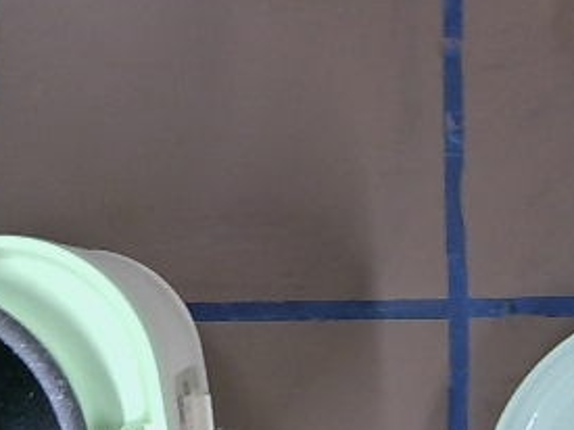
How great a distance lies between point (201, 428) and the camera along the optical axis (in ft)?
1.339

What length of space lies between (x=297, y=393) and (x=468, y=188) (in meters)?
0.134

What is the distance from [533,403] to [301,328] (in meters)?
0.118

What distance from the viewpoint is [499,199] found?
485 millimetres

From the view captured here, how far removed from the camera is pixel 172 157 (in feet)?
1.634

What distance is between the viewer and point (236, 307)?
0.491 meters

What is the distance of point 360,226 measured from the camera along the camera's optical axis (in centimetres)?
49.0

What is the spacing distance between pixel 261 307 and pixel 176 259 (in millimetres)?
51

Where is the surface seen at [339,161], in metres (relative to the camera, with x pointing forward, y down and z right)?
(0.492, -0.027, 0.026)

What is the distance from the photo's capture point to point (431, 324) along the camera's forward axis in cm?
48.5

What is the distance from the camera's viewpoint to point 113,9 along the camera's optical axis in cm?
50.4

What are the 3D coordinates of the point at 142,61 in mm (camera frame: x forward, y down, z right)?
(502, -80, -75)

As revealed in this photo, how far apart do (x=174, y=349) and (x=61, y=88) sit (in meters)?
0.179

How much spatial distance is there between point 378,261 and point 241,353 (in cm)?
8.4

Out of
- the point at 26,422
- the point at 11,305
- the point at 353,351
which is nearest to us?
the point at 11,305

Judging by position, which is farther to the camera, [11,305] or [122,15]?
[122,15]

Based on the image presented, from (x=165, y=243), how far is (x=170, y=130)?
5.8 centimetres

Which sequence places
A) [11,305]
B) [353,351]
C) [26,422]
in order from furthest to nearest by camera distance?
[353,351] → [26,422] → [11,305]

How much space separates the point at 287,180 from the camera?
19.42 inches

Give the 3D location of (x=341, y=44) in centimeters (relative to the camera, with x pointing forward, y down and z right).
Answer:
(49.5, -8.6, 2.7)

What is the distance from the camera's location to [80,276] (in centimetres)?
33.0

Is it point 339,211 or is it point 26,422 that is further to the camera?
point 339,211

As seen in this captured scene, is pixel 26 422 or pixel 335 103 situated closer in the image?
pixel 26 422
